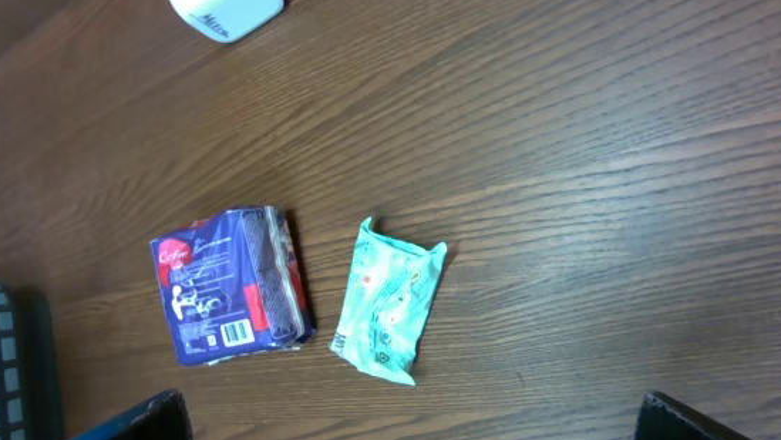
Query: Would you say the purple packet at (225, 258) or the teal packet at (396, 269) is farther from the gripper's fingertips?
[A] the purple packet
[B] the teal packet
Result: A
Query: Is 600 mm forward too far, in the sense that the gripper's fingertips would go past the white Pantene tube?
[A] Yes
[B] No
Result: A
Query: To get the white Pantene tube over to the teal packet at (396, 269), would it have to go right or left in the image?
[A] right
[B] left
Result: A
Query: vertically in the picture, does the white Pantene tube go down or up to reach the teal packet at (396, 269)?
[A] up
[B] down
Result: B
